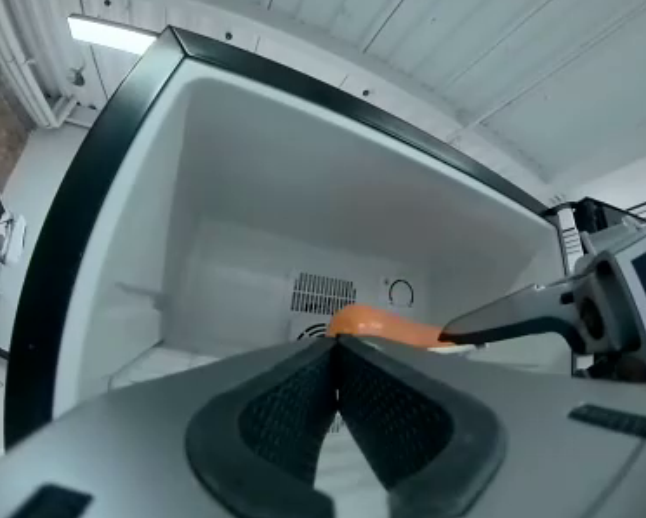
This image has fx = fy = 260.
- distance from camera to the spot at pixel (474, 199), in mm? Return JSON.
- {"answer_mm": 190}
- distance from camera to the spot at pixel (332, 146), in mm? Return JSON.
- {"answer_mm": 149}
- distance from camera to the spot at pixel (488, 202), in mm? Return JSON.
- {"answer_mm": 193}
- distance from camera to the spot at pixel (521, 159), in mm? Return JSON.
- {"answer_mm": 2173}
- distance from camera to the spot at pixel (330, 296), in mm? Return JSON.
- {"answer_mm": 340}
